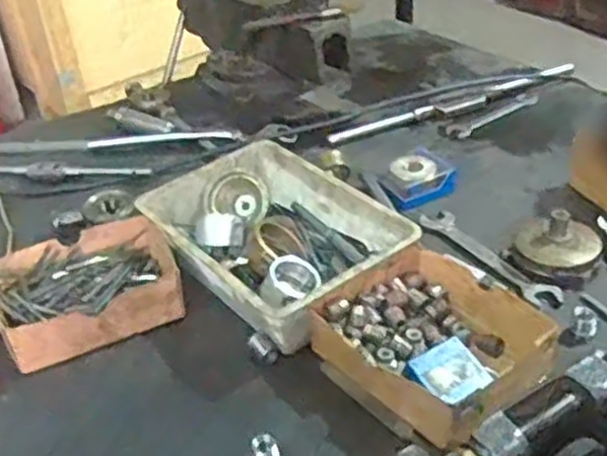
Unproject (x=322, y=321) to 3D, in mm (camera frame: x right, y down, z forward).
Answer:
(16, 78, 631)

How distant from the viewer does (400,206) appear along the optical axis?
2.727 feet

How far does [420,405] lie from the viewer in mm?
577

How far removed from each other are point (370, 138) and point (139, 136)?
12.10 inches

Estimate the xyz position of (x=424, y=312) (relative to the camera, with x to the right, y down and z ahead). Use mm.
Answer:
(107, 75, 675)

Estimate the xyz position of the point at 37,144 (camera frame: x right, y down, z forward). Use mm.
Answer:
(-370, -116, 1023)

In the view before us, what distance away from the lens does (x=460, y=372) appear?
0.597 metres

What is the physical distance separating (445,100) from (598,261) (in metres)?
0.368

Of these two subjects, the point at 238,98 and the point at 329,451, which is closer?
the point at 329,451

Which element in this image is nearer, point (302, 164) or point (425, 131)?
point (302, 164)

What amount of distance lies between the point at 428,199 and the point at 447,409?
1.097 feet

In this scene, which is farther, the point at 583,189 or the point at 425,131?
the point at 425,131

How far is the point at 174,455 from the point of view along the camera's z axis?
586 millimetres

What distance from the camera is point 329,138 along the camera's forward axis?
3.205 ft

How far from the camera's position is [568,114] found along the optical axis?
1.001 m

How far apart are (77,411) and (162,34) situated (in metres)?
1.884

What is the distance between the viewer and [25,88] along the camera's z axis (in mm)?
2437

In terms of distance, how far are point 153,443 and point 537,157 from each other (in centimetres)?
56.8

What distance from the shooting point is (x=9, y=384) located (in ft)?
2.131

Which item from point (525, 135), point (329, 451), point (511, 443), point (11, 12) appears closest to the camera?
point (511, 443)

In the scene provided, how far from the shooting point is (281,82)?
109.8cm

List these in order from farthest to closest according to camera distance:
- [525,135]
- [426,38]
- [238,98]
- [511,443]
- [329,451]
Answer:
[426,38]
[238,98]
[525,135]
[329,451]
[511,443]

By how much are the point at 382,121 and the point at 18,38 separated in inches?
66.47
